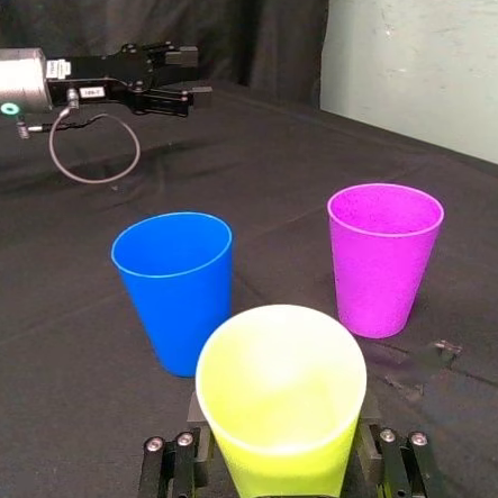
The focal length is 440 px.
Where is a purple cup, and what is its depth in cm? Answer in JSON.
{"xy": [382, 224], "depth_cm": 29.0}
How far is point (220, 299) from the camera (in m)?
0.236
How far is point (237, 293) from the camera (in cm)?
32.7
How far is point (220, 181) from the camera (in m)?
0.493
